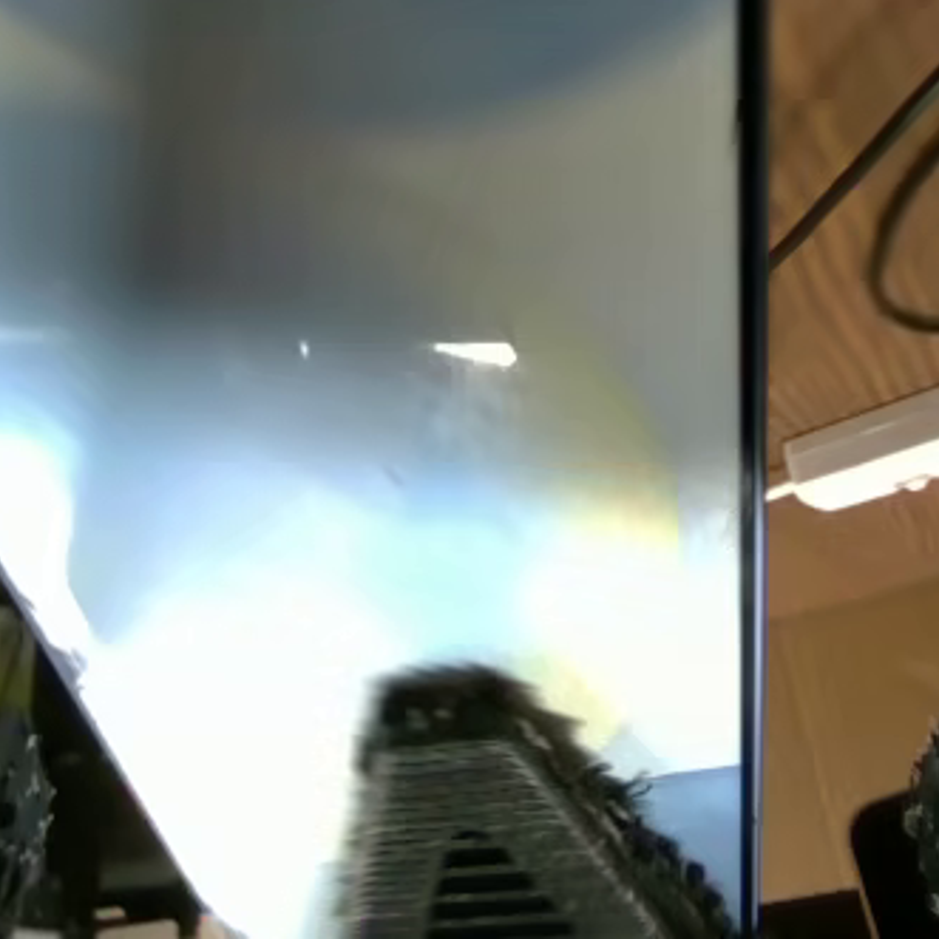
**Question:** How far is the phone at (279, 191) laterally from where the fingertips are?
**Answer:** 1.5 centimetres to the left

